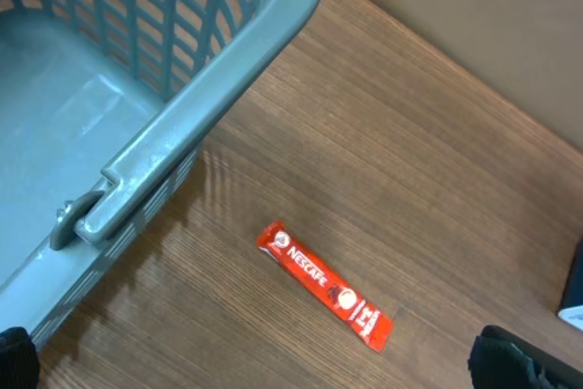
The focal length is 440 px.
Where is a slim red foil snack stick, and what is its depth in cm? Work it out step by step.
Position in the image: (371, 324)
Edge pixels: (266, 230), (386, 338)
Size in the image = √((386 - 266)² + (338 - 230)²) = 161 px
True size ≈ 15.5 cm
Distance = focal length · true size / size in the image = 440 · 15.5 / 161 = 42.4 cm
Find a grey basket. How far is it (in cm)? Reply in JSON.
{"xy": [26, 65], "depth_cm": 41.5}
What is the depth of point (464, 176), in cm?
48.4
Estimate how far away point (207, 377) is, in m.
0.39
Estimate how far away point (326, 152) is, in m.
0.47
